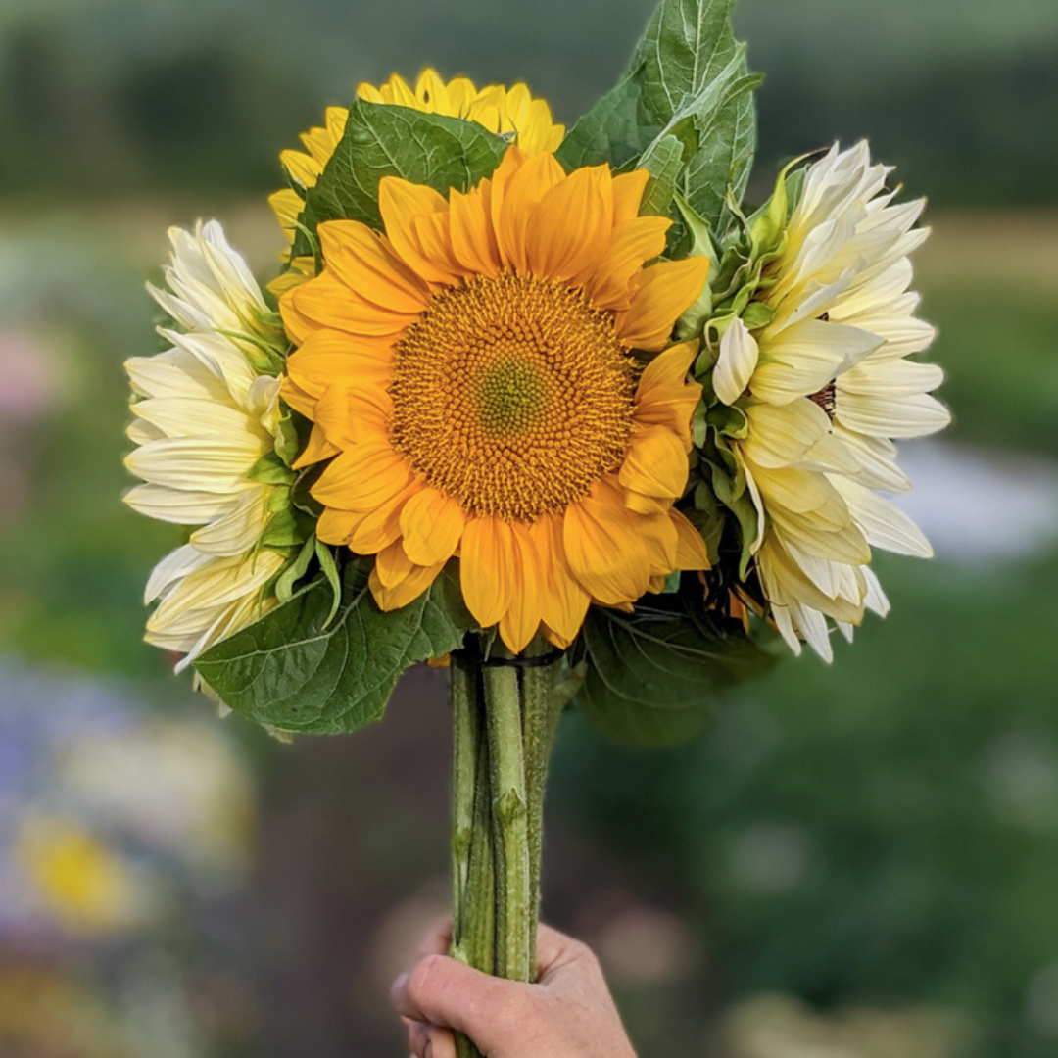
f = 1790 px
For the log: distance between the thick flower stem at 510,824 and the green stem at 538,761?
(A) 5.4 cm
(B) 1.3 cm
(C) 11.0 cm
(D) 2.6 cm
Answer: D
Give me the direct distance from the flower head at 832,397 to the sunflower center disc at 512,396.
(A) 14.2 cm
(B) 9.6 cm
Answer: B
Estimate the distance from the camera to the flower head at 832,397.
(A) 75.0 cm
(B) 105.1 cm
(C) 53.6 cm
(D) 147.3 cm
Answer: C
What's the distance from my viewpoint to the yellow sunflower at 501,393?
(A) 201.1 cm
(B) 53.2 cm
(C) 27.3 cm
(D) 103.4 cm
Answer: B
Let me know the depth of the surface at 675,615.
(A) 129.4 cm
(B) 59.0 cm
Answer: B
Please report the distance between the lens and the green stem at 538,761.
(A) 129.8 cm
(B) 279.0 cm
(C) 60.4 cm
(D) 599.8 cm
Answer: C
